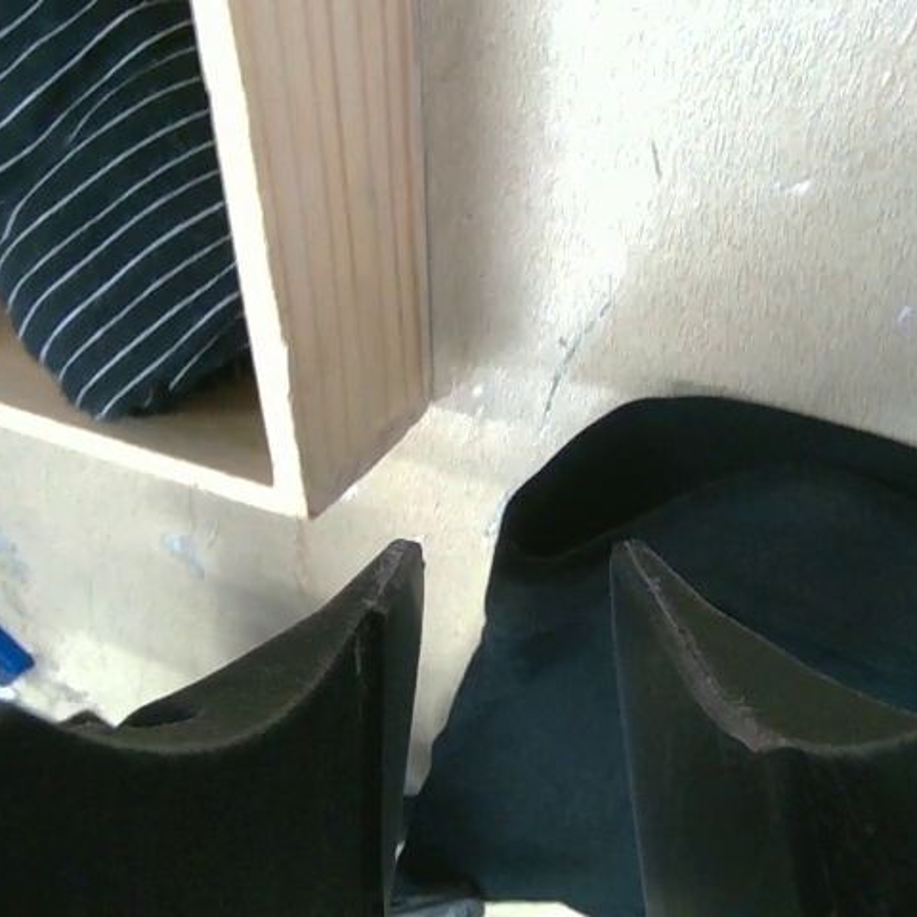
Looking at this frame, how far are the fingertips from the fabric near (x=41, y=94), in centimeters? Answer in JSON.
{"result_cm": 10.9}
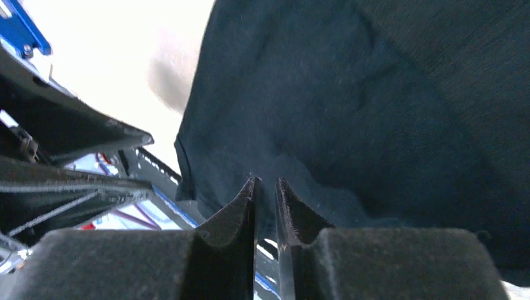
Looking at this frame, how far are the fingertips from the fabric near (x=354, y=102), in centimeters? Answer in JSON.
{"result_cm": 6.2}
